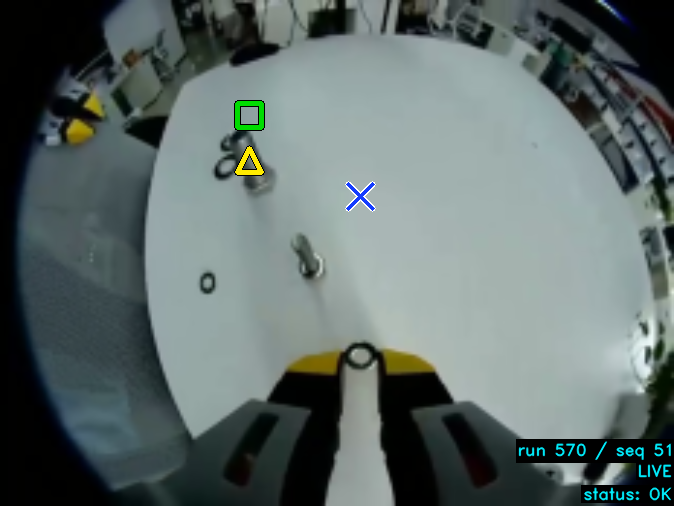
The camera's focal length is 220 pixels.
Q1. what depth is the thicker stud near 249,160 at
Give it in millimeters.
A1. Approximately 157 millimeters.

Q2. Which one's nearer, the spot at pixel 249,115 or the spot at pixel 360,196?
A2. The spot at pixel 360,196.

